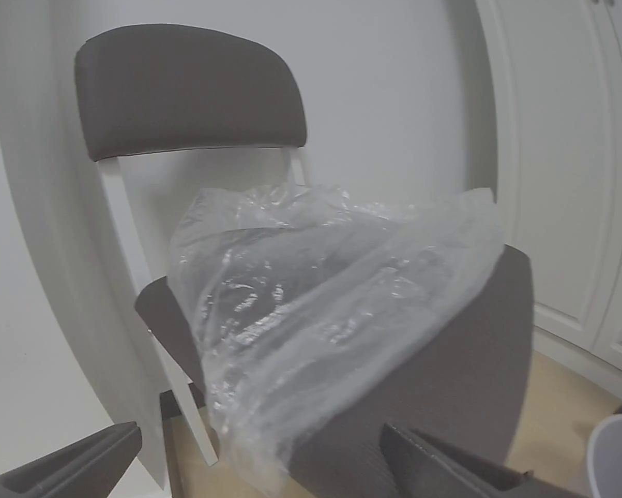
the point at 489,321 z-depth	17 cm
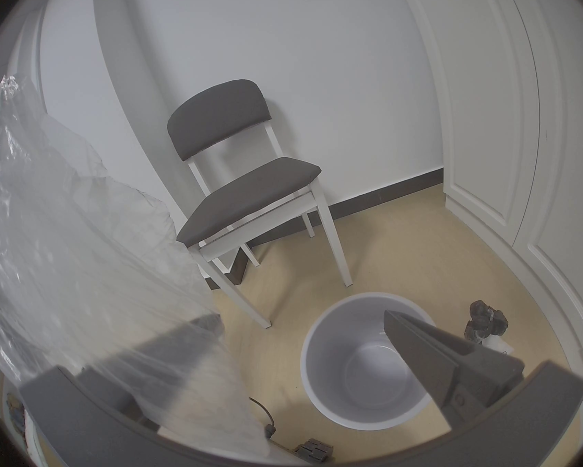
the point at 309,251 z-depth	84 cm
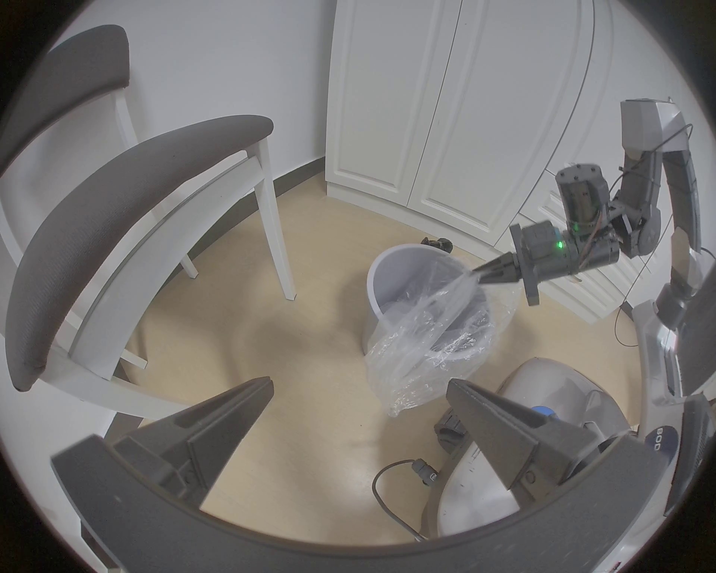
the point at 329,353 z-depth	46 cm
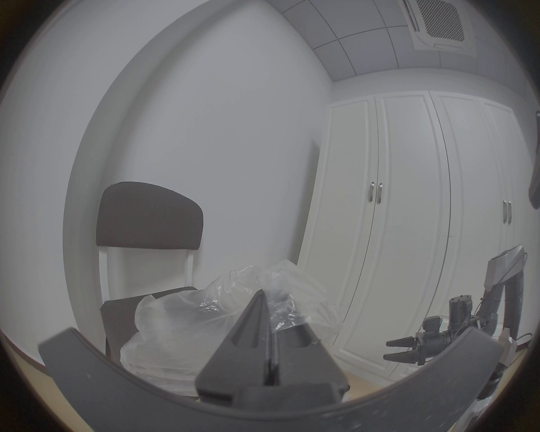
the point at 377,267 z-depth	60 cm
